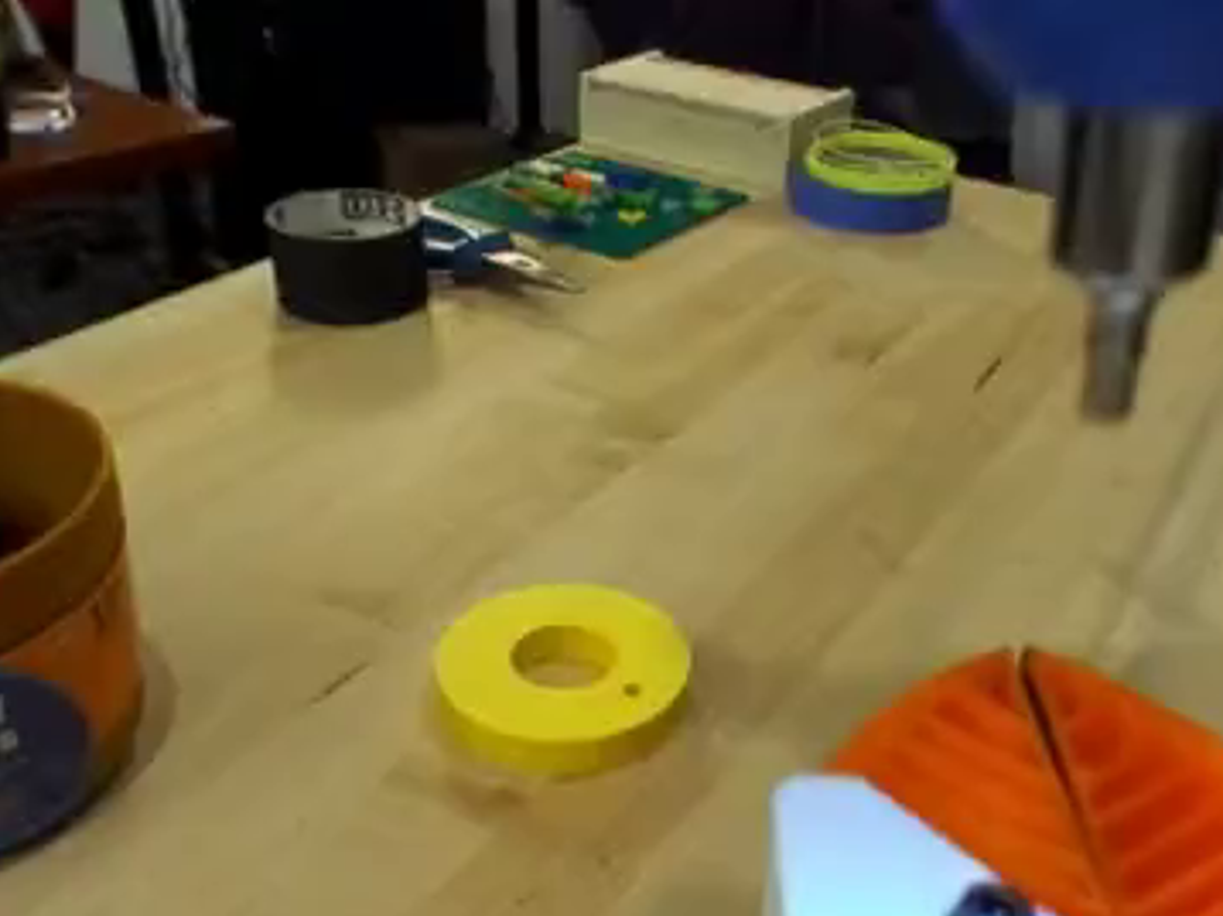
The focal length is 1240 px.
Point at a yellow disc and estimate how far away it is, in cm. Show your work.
Position in the image: (565, 657)
Edge pixels: (438, 680), (684, 680)
Apparent size = 684 − 438 = 246 px
Real size ≈ 8.3 cm
Depth = focal length × real size ÷ apparent size = 1240 × 8.3 ÷ 246 = 41.8 cm
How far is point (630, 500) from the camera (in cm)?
55.2
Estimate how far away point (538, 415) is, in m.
0.615
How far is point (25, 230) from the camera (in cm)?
321.8
